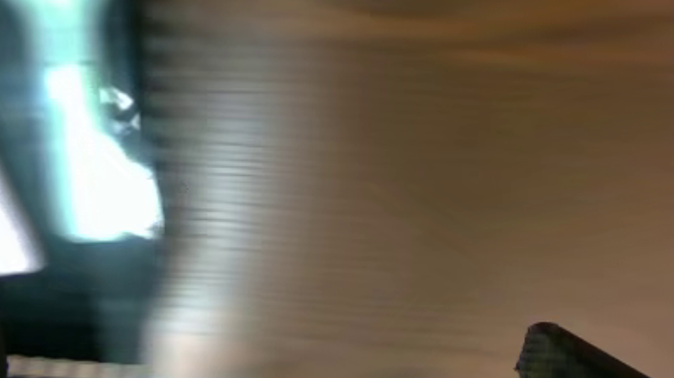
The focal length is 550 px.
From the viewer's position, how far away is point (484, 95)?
0.721 feet

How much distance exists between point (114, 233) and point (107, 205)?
0.015 meters

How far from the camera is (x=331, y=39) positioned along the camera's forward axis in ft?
0.653

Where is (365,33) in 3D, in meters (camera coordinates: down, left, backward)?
(-0.056, -0.010, -0.199)

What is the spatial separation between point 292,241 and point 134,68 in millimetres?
106

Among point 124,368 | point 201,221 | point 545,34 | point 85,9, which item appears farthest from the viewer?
point 124,368

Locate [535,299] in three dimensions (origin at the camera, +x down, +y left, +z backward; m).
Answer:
(0.054, -0.097, -0.293)

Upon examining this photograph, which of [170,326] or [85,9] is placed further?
[170,326]

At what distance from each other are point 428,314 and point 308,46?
0.160 m

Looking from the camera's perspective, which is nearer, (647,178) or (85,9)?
(85,9)

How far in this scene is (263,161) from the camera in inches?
8.96

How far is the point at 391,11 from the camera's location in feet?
0.640

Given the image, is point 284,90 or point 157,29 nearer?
point 157,29

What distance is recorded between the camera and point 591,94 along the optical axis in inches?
8.85

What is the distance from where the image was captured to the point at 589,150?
9.49 inches

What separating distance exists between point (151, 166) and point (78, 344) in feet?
0.411

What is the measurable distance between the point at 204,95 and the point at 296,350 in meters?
0.159

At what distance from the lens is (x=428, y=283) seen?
0.280 m

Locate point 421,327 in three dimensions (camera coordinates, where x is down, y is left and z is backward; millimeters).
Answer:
(72, -43, -300)

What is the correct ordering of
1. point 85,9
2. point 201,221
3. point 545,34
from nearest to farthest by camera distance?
point 85,9
point 545,34
point 201,221

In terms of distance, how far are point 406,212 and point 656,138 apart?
10.3 centimetres

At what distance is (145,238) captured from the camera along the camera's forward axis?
24.3 cm

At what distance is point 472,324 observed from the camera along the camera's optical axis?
0.301 m
